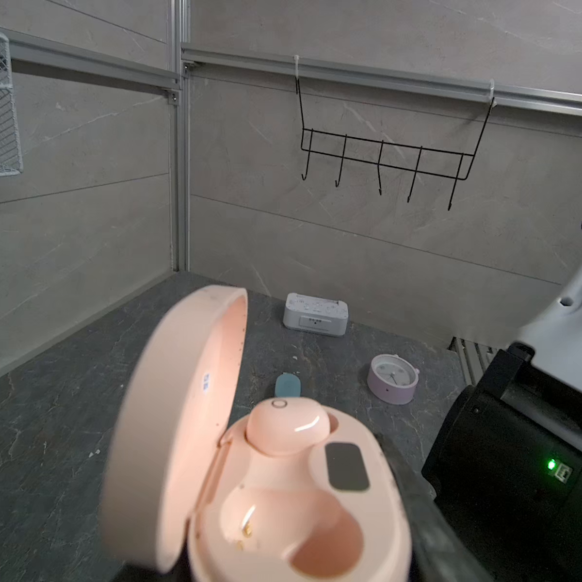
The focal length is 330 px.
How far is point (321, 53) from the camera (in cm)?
65.9
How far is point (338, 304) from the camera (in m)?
0.735
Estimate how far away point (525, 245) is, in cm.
67.7
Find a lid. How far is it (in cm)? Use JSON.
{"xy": [175, 409], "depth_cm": 5.7}
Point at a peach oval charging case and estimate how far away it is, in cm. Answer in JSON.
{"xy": [289, 514], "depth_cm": 6.4}
